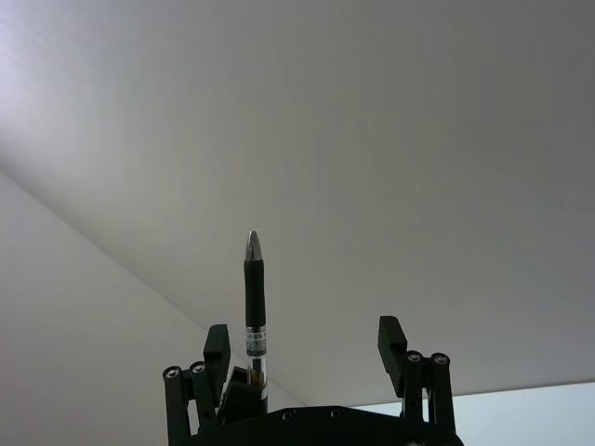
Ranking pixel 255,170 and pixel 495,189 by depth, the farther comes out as pixel 255,170.
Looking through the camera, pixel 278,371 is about 82.5 centimeters away.
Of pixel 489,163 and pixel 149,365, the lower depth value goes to pixel 489,163.
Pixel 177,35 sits 28.1 centimeters from the camera.
